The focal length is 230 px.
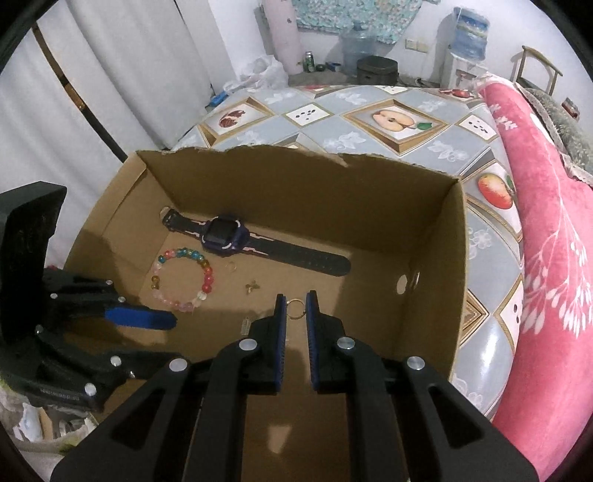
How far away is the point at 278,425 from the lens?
0.151 metres

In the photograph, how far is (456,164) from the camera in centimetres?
22.5

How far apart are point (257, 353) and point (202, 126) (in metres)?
0.455

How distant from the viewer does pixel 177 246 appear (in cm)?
25.5

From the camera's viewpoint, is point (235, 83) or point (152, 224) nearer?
point (152, 224)

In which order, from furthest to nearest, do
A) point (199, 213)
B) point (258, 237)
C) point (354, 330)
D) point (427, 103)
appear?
point (427, 103) > point (199, 213) > point (258, 237) > point (354, 330)

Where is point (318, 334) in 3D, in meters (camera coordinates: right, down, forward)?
(0.010, 0.036, 0.086)

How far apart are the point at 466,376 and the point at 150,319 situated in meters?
0.263

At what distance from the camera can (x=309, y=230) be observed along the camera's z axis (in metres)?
0.212

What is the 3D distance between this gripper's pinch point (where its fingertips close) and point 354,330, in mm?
79

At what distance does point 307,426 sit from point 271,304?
0.385 feet

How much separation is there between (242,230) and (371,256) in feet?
0.431

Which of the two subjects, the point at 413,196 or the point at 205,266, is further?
the point at 205,266

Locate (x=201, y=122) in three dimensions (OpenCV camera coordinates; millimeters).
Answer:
(-194, -255, 399)

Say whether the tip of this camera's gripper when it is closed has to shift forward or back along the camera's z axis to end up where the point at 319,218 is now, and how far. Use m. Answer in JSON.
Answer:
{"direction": "forward", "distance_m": 0.059}

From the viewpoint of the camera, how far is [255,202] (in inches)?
7.98

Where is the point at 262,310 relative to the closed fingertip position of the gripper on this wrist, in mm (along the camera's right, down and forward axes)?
(-31, 24, 74)

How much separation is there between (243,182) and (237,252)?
8.0 cm

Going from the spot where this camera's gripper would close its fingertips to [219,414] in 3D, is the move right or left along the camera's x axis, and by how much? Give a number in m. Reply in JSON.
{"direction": "left", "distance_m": 0.021}

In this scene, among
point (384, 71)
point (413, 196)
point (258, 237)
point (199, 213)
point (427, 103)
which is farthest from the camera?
point (384, 71)

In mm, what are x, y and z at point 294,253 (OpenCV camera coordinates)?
(1, 8, 220)

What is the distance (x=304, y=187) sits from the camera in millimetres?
162

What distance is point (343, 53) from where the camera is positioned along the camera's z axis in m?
1.208

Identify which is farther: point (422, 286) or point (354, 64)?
point (354, 64)

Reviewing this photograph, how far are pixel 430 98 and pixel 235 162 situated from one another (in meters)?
0.404

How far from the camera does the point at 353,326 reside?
0.181m

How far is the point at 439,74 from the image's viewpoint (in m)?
1.081
